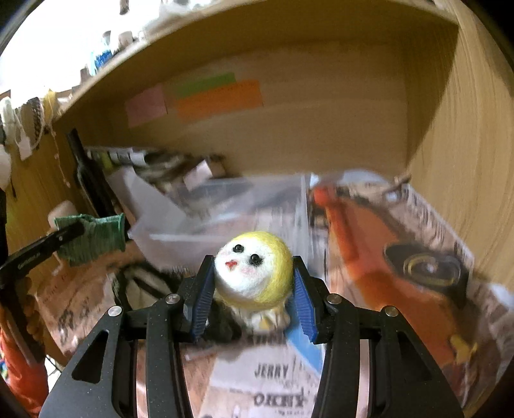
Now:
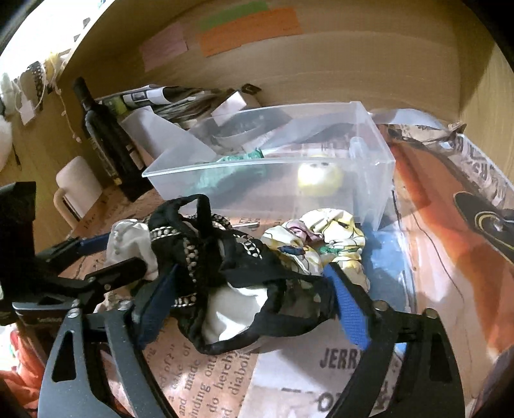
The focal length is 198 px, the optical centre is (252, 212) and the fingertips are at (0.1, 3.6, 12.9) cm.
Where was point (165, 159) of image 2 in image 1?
[145, 221]
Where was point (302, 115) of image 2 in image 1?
[257, 185]
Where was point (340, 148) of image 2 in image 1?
[288, 212]
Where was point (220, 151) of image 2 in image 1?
[190, 213]
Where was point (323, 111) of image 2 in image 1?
[276, 181]
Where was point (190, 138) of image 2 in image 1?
[165, 202]
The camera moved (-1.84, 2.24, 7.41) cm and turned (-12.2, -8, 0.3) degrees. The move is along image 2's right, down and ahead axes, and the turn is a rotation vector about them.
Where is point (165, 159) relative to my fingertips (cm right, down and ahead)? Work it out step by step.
Same point in image 1: (145, 221)
Lens distortion: too large to triangulate
Depth by eye ≈ 24.0 cm
Right of the camera ≈ -11.6 cm
Down from the camera ≈ -7.0 cm
Offset = (right, down, depth) - fingertips = (-11.6, -7.0, 24.0) - (0.1, 3.6, 12.9) = (-11.7, -10.6, 11.1) cm
Is that point where the fingertips would close? no
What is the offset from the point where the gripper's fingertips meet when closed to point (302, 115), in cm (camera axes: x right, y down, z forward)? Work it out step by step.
Same point in image 1: (257, 185)
Lens distortion: too large to triangulate
Depth by eye ≈ 26.2 cm
Right of the camera ≈ 7.3 cm
Down from the camera ≈ -14.3 cm
Offset = (right, down, depth) - fingertips = (7.3, -14.3, 26.2) - (0.1, 3.6, 12.9) = (7.2, -17.9, 13.3) cm
Is that point where the fingertips would close? no
